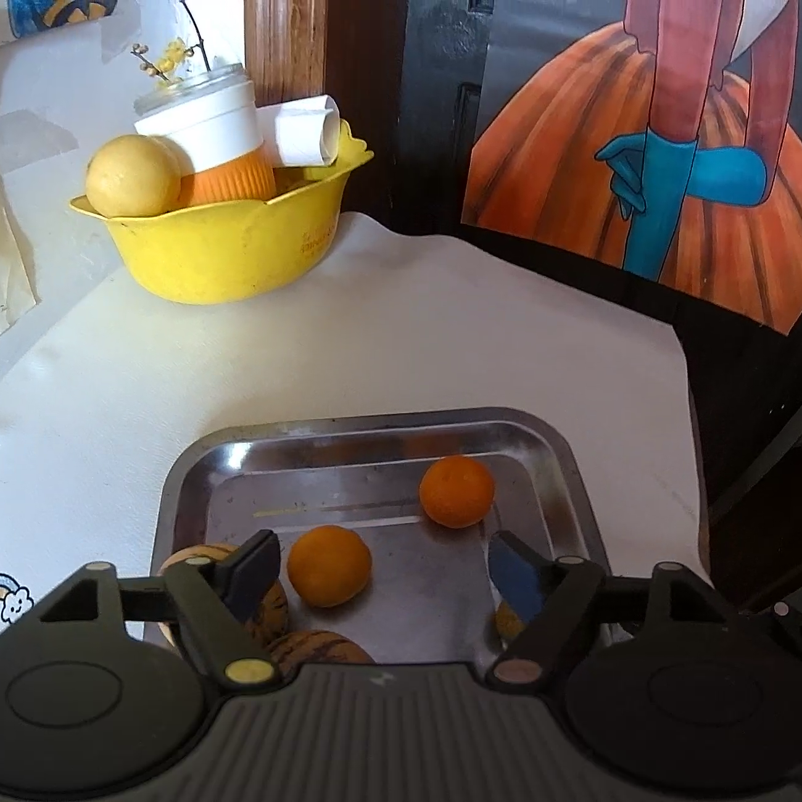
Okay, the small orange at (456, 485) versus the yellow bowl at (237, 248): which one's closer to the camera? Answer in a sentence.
The nearer to the camera, of the small orange at (456, 485) and the yellow bowl at (237, 248), is the small orange.
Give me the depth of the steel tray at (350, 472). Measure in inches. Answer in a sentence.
The z-distance from the camera to the steel tray at (350, 472) is 9.0in.
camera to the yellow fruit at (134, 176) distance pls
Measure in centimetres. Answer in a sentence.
In camera coordinates, the yellow fruit at (134, 176) has a depth of 19.3cm.
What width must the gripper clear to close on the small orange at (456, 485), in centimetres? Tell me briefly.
For the small orange at (456, 485), the width is 3.3cm.
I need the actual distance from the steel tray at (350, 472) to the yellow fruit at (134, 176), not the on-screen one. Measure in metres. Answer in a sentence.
Measured point to point, the steel tray at (350, 472) and the yellow fruit at (134, 176) are 0.201m apart.
